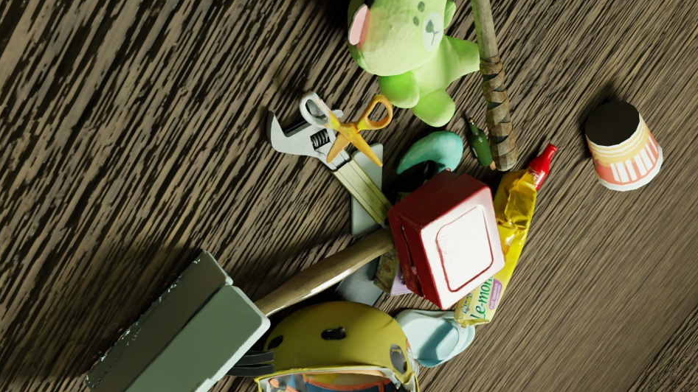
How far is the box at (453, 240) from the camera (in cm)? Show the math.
Opposite edges: (399, 267), (493, 199)
Real size across the view ≈ 15.8 cm
Size in the image = √((493 − 399)² + (267 − 199)²) = 116 px
Focal length ≈ 680 px
Depth = focal length × real size / size in the image = 680 × 15.8 / 116 = 92.6 cm
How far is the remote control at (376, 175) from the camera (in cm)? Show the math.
Opposite edges: (373, 144), (370, 231)
Real size across the view ≈ 11.5 cm
Size in the image = √((373 − 370)² + (231 − 144)²) = 87 px
Depth = focal length × real size / size in the image = 680 × 11.5 / 87 = 89.9 cm
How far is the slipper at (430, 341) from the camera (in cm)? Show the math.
Opposite edges: (401, 328), (475, 328)
Real size across the view ≈ 13.2 cm
Size in the image = 475 − 401 = 74 px
Depth = focal length × real size / size in the image = 680 × 13.2 / 74 = 121.3 cm
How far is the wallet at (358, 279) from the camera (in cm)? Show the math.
Opposite edges: (333, 295), (377, 264)
Real size across the view ≈ 7.9 cm
Size in the image = √((377 − 333)² + (295 − 264)²) = 54 px
Depth = focal length × real size / size in the image = 680 × 7.9 / 54 = 99.5 cm
